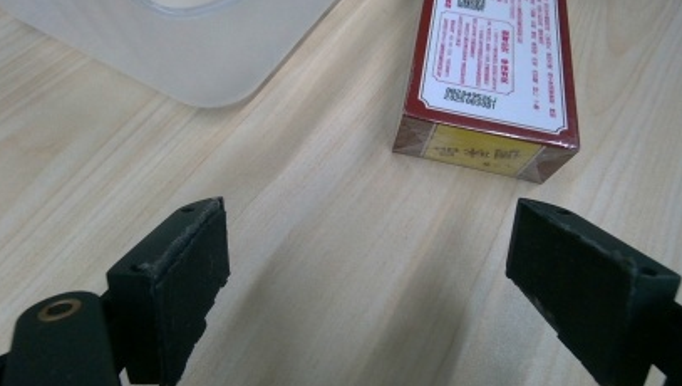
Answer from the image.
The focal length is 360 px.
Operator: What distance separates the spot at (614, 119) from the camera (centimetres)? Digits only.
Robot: 15.6
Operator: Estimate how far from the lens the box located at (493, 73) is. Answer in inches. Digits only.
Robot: 5.1
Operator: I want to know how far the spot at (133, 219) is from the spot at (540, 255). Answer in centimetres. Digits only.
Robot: 12.4
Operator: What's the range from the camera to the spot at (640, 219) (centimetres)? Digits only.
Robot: 13.5
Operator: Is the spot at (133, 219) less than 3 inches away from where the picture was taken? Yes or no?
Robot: no
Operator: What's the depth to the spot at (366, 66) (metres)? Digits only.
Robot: 0.162
